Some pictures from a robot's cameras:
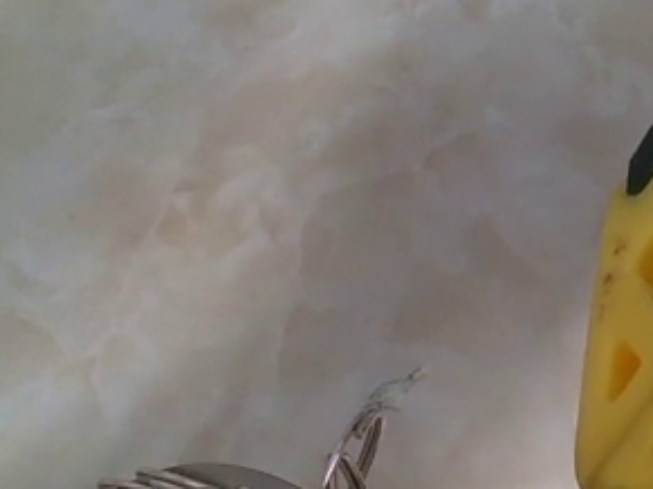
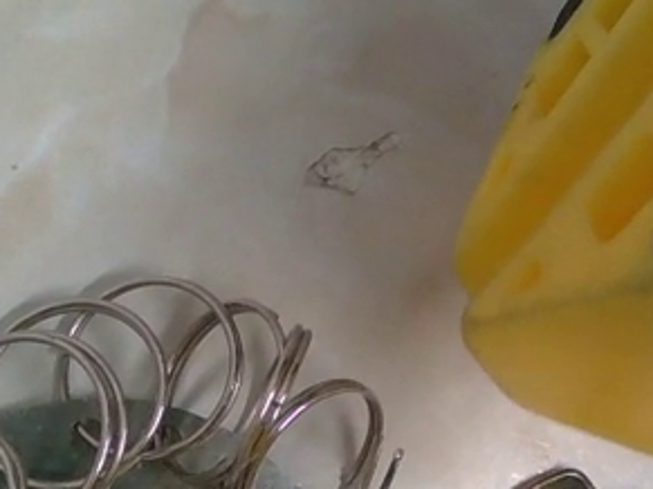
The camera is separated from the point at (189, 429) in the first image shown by 19.5 cm.
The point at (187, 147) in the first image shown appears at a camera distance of 23.4 cm.
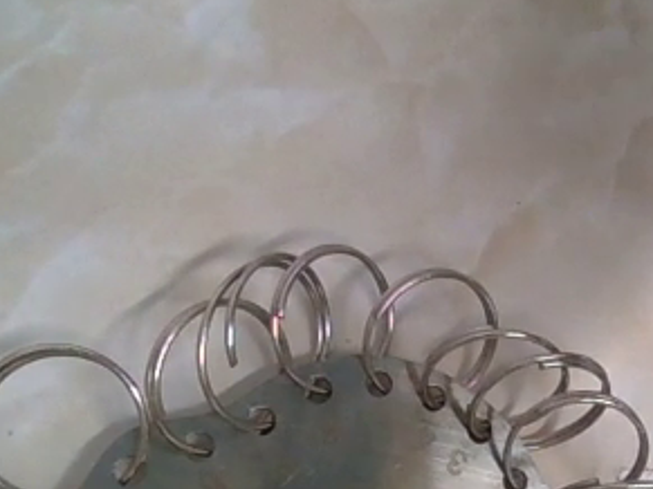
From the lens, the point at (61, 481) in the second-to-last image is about 10.8 cm away.
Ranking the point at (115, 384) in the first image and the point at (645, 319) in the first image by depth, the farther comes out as the point at (115, 384) in the first image.
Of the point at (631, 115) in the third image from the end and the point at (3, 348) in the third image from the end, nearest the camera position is the point at (3, 348) in the third image from the end.
